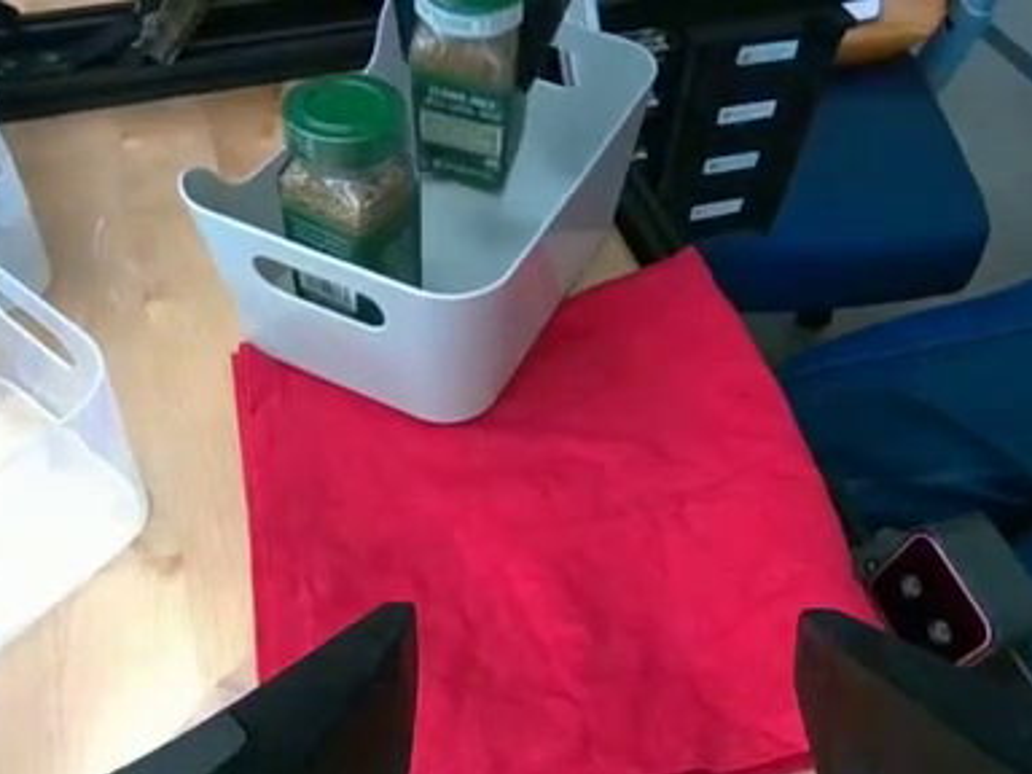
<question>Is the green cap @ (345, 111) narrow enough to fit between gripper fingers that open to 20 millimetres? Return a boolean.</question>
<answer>False</answer>
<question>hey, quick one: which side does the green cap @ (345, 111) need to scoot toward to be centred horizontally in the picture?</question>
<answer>right</answer>
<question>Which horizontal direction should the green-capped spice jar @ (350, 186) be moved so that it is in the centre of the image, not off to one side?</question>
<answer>right</answer>
